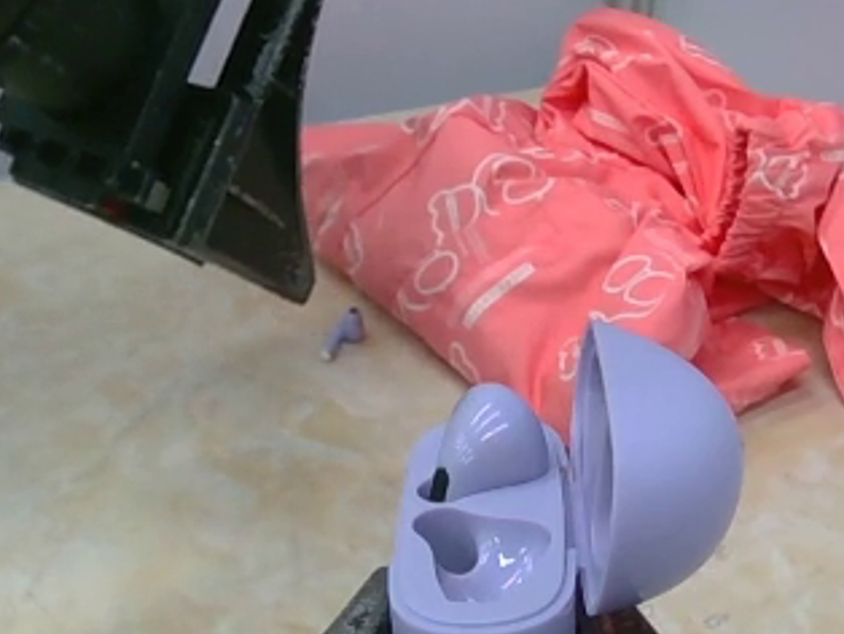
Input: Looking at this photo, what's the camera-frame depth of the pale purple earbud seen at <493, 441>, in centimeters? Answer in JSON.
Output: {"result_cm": 12.7}
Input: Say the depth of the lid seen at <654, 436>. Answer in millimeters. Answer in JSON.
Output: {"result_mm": 109}
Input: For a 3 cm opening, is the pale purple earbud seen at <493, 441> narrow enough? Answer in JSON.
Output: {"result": true}
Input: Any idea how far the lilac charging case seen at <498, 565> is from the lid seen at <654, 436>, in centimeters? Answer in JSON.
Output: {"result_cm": 2.3}
